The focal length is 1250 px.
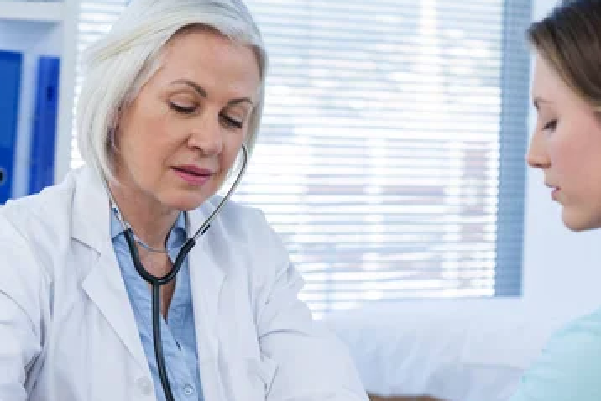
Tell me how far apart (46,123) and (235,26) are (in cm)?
70

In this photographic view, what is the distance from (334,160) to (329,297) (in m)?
0.50

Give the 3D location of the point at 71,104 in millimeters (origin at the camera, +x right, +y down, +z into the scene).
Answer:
(-419, -175, 2300)

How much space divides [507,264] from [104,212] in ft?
11.0

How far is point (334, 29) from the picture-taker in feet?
15.1

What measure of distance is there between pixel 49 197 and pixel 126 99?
0.18 m

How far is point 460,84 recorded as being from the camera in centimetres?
483

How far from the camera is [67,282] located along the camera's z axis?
1.67 m

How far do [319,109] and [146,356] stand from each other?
2937 mm

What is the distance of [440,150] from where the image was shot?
15.7 ft

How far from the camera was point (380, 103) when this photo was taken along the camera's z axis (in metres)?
4.68

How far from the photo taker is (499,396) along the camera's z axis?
3.18 meters

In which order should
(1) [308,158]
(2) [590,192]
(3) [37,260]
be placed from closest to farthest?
(2) [590,192] → (3) [37,260] → (1) [308,158]

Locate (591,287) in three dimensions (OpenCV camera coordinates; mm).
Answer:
(1026, 307, 4364)

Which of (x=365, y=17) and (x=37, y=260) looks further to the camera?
(x=365, y=17)

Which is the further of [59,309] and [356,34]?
[356,34]

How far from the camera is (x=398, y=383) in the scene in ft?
11.1

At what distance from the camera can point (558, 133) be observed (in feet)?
3.86

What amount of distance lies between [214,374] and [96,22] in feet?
8.96

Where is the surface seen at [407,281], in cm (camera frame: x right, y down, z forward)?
(40, 30, 469)

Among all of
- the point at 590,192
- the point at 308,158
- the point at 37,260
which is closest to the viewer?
the point at 590,192

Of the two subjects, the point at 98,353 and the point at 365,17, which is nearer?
the point at 98,353

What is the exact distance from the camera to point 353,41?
4.64 metres
